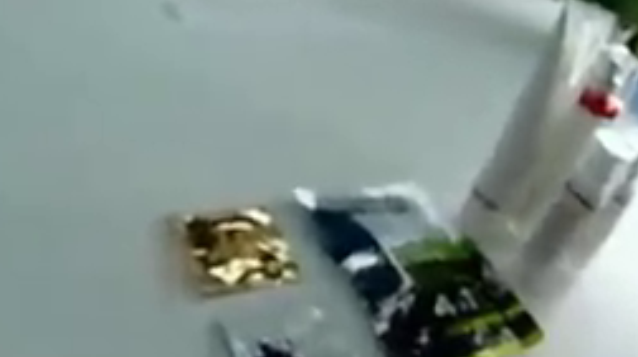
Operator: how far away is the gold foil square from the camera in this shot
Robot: 0.314 m.
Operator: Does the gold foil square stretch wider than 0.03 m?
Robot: Yes.
